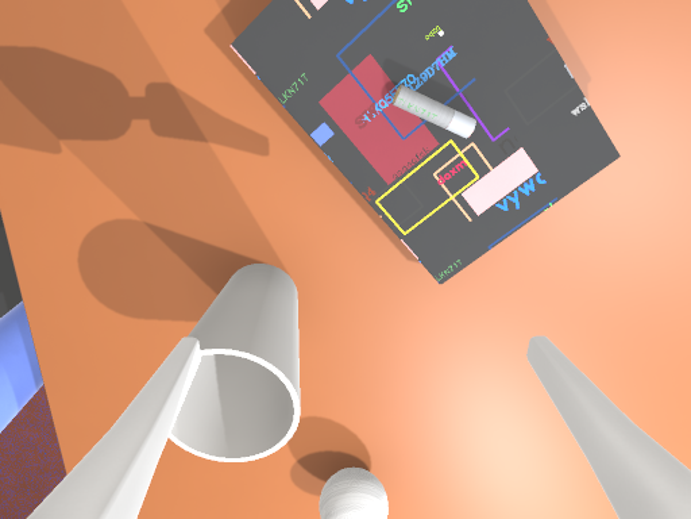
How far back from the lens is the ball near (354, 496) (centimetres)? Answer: Roughly 35 centimetres
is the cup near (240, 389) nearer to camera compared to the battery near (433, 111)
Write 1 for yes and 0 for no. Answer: 0
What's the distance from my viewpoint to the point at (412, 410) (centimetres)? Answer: Roughly 36 centimetres
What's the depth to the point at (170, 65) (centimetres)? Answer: Roughly 25 centimetres
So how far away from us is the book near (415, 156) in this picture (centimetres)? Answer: Roughly 25 centimetres
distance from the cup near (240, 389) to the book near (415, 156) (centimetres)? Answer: Roughly 17 centimetres
